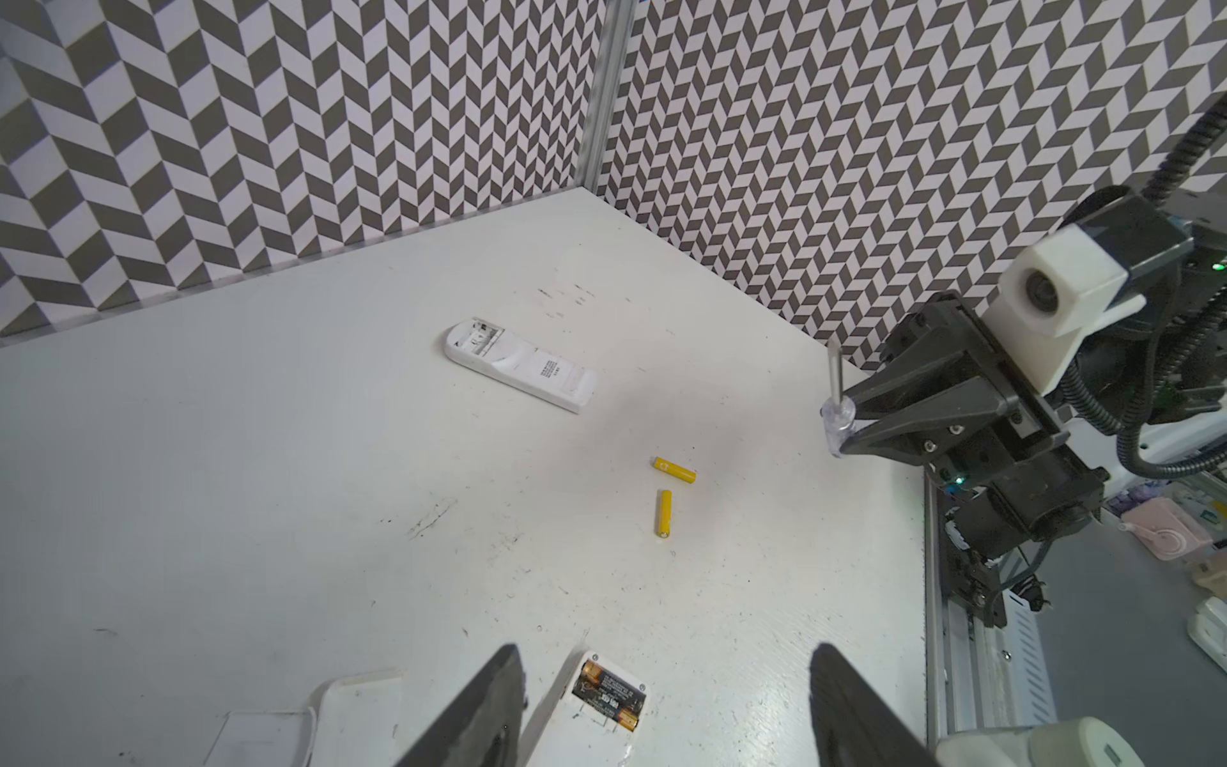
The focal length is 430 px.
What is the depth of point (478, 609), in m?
0.291
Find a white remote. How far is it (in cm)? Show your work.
Pixel: (479, 344)
Edge pixels: (449, 332), (591, 393)
Size in the image = √((591 − 449)² + (393 − 332)²) = 155 px
Physical size ≈ 14.9 cm
Distance from the camera = focal length × physical size ÷ size in the image = 430 × 14.9 ÷ 155 = 41.3 cm
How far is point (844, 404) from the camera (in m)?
0.246
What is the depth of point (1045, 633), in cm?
46.8
